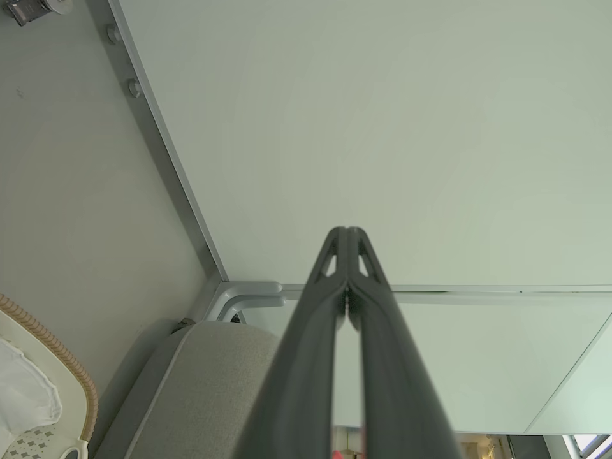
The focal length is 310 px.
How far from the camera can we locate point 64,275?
1.636 ft

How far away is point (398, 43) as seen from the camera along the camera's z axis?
0.485m

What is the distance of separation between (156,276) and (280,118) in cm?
42.9

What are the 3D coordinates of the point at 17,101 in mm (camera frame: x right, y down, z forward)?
(-375, -166, 419)

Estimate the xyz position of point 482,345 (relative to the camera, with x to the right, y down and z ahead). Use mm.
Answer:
(523, 345, 890)

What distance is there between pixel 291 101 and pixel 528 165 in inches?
18.41

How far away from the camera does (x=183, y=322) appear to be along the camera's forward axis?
80.1 cm

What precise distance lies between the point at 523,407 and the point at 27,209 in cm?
148.3

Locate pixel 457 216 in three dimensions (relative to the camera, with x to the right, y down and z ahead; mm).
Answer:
(335, -29, 670)

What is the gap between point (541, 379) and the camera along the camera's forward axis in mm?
948

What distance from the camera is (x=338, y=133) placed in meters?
0.606

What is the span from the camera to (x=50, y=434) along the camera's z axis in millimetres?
386

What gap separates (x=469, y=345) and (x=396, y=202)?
53.9cm

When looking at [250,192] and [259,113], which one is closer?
[259,113]

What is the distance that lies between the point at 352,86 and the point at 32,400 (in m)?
0.626

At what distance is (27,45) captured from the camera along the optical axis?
1.382ft

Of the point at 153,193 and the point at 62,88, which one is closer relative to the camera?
the point at 62,88

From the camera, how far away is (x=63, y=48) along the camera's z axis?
0.474 m

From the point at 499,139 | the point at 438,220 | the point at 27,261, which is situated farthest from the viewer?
the point at 438,220

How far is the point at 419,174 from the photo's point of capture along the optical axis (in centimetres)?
62.7

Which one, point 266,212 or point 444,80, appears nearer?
point 444,80

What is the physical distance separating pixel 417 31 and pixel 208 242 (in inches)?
26.47

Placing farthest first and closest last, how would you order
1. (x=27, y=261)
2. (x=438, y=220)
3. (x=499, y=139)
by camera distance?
(x=438, y=220) > (x=499, y=139) > (x=27, y=261)
